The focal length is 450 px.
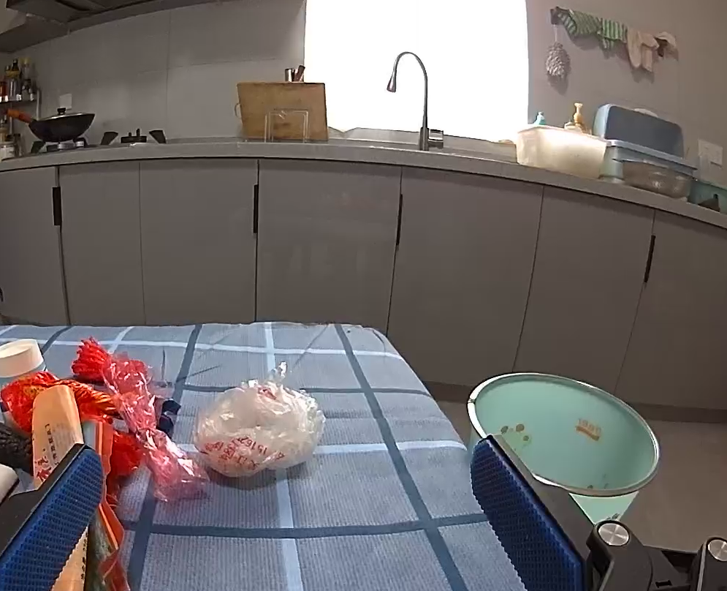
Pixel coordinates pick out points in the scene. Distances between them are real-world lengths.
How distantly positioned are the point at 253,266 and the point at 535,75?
1.400 meters

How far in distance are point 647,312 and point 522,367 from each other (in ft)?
1.601

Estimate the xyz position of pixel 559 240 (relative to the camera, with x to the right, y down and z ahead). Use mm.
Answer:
(602, -169, 1282)

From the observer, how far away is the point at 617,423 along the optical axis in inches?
18.23

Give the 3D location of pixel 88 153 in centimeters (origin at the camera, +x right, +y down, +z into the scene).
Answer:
(-95.6, -52.5, 133.6)

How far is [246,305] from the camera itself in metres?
1.445

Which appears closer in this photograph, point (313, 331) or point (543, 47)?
point (313, 331)

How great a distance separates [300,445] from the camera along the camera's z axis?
0.347m

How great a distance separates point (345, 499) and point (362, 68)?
5.823 feet

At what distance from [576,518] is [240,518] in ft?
0.932

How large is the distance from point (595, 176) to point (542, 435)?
1.027m

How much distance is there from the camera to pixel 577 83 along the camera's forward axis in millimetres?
1634

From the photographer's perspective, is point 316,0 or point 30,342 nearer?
point 30,342

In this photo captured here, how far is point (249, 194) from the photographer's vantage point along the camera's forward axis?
1.342m

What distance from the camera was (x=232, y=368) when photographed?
524mm

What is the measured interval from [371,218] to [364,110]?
0.697 meters

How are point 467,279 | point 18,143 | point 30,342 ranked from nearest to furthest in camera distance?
1. point 30,342
2. point 467,279
3. point 18,143

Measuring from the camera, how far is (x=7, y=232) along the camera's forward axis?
1.456m

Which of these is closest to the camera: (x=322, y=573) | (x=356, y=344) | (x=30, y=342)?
(x=322, y=573)

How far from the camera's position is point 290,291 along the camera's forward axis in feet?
4.639

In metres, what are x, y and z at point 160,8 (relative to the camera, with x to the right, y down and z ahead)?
(-0.891, -1.396, 1.678)

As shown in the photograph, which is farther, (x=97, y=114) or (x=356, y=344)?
(x=97, y=114)

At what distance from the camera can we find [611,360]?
136.6cm
